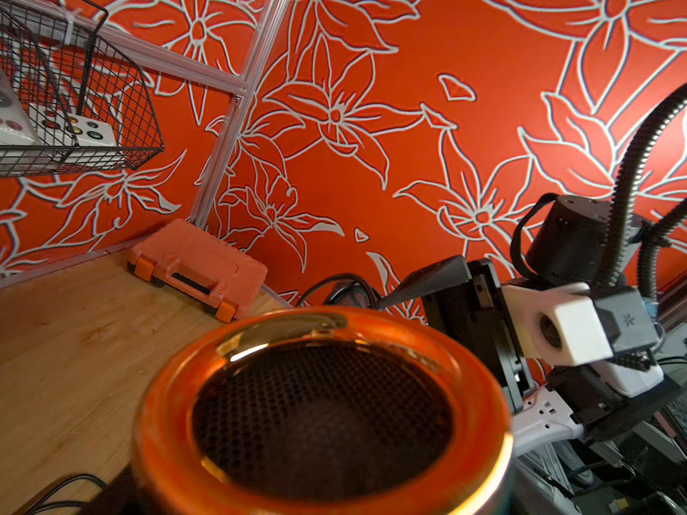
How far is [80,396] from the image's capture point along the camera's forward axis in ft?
1.272

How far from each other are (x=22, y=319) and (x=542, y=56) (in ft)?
3.248

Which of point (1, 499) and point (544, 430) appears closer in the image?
point (1, 499)

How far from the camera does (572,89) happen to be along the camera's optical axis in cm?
57.1

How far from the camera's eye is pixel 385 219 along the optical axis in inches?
28.89

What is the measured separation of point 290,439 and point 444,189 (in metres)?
0.683

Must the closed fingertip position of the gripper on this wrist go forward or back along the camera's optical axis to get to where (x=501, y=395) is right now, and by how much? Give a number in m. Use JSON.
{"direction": "back", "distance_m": 0.022}

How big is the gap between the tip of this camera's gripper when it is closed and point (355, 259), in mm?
694

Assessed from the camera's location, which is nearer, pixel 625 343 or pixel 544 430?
pixel 625 343

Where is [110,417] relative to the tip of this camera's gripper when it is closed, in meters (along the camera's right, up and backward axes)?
(-0.325, -0.166, -0.295)

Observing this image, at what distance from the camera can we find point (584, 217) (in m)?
0.224

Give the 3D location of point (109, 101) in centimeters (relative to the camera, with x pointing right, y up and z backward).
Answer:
(-38.7, 24.0, -43.9)

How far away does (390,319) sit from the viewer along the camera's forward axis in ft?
0.311

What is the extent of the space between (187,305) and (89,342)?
7.08 inches

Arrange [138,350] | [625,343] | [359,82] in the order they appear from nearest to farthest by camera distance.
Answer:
[625,343], [138,350], [359,82]

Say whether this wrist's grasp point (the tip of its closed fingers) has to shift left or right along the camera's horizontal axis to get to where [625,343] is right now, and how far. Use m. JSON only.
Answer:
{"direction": "right", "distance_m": 0.159}

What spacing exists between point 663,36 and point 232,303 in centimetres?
90.3

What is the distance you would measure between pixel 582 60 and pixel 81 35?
807 mm

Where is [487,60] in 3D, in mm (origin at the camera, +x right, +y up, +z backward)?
(283, 368, -588)

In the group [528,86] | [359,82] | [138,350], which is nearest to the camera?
[138,350]

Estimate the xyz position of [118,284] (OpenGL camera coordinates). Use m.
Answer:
(-0.450, -0.051, -0.544)

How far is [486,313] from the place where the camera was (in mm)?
242

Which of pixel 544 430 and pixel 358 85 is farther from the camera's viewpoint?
pixel 358 85

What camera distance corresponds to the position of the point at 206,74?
576 millimetres

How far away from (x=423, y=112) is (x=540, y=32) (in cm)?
23.1

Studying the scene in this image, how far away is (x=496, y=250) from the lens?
2.267 feet

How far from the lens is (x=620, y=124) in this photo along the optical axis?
1.871 feet
